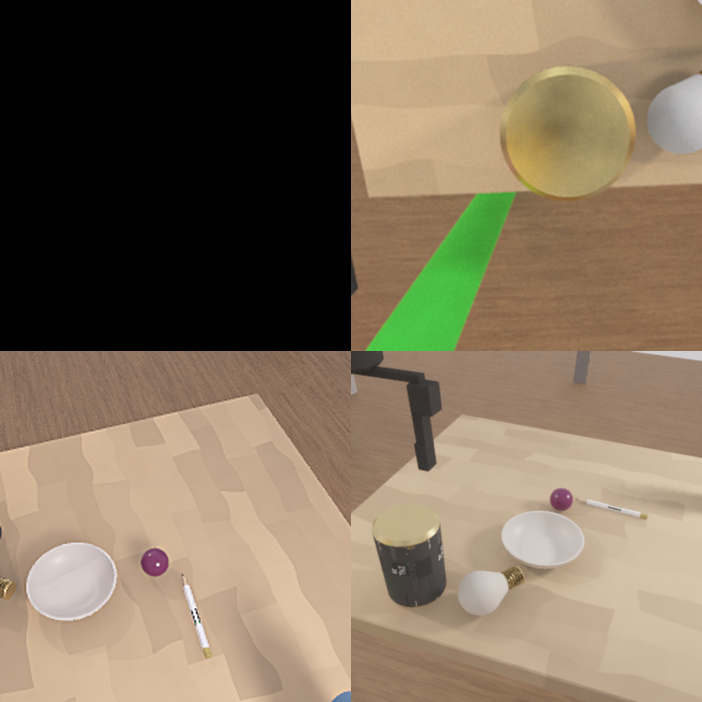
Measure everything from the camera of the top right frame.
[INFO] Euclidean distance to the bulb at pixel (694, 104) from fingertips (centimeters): 18
